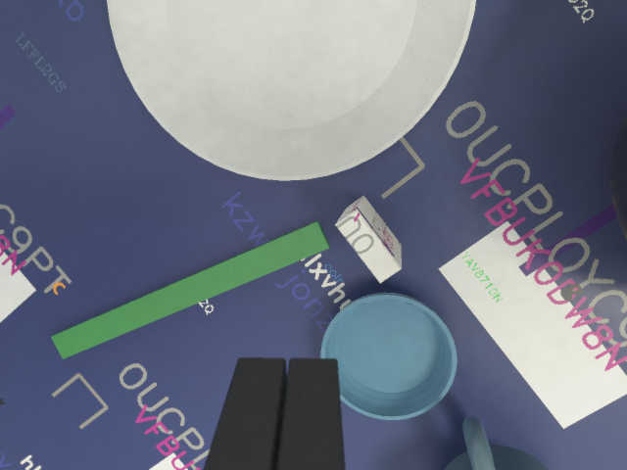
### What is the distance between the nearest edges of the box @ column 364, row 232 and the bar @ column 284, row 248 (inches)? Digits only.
0.7

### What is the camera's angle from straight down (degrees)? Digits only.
15

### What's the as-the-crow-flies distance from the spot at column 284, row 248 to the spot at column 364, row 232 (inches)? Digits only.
2.8

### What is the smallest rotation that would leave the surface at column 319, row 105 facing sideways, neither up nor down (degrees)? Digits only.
90

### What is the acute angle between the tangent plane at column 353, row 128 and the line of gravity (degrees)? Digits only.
66

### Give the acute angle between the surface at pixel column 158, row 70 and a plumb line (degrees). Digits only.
65

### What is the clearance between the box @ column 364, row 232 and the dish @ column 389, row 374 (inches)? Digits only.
0.6

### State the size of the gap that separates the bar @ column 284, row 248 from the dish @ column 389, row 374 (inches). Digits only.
1.3

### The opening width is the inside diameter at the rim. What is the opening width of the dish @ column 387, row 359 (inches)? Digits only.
2.7

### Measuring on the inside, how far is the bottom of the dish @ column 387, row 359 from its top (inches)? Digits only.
0.6

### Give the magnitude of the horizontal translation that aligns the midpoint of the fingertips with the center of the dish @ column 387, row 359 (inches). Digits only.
2.8

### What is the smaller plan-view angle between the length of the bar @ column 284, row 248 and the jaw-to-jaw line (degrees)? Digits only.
24

